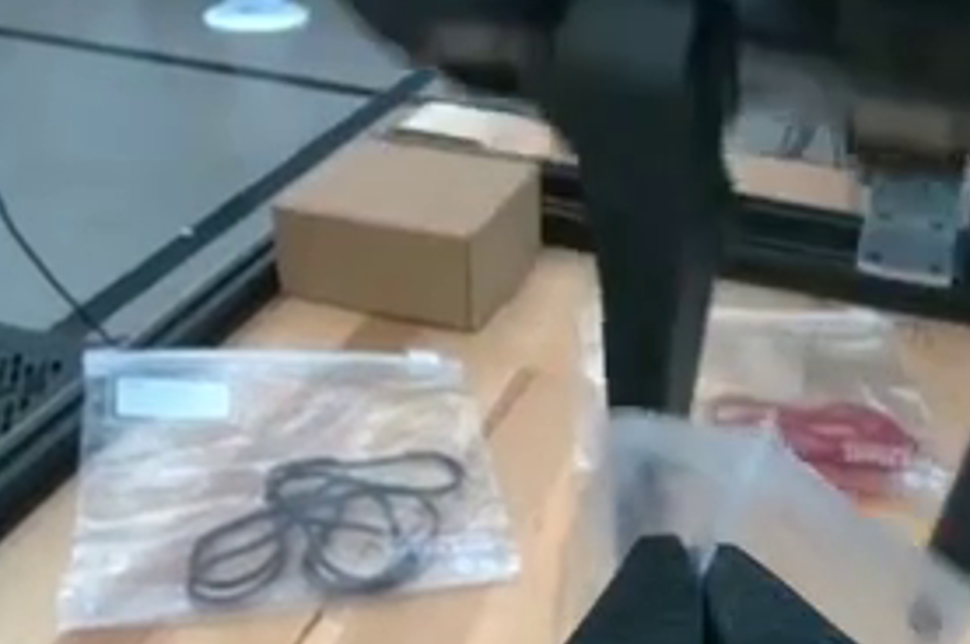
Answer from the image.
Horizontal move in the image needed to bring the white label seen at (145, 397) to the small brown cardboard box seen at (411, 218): right.
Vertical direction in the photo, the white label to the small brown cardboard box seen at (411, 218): up.
